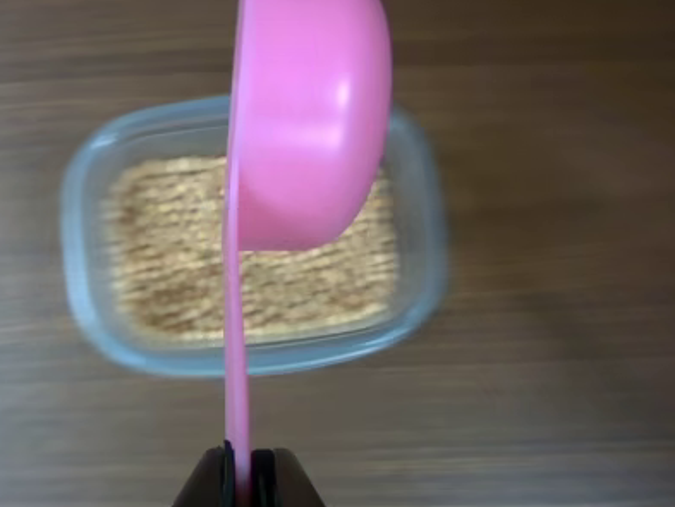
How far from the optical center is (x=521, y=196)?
33.7 cm

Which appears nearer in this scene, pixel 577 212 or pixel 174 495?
pixel 174 495

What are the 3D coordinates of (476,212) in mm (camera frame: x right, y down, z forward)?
(77, -23, 331)

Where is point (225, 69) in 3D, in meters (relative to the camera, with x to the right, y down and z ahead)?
(-0.065, -0.106, 0.317)

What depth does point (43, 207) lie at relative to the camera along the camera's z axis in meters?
0.29

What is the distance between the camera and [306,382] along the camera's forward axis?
0.30 m

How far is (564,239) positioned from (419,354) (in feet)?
0.35

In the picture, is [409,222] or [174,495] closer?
[409,222]

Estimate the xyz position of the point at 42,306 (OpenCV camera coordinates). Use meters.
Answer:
(-0.162, 0.029, 0.285)

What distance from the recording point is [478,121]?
13.31 inches

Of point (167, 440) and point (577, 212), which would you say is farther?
point (577, 212)

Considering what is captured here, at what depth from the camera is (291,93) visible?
0.351 feet

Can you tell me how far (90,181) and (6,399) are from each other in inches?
5.48

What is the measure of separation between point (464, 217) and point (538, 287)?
57 mm

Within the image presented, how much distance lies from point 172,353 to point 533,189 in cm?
22.4

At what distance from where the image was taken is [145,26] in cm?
31.3

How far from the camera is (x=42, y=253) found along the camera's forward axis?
0.945 ft

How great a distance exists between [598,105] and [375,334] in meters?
0.21

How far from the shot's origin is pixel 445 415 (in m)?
0.31

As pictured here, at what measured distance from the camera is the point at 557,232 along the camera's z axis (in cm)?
33.7

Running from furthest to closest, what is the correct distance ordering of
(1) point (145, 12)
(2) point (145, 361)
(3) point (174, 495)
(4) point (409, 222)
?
(1) point (145, 12) → (3) point (174, 495) → (4) point (409, 222) → (2) point (145, 361)

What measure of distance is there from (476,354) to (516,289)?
0.04 m

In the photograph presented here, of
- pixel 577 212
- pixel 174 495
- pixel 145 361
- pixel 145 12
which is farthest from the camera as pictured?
pixel 577 212
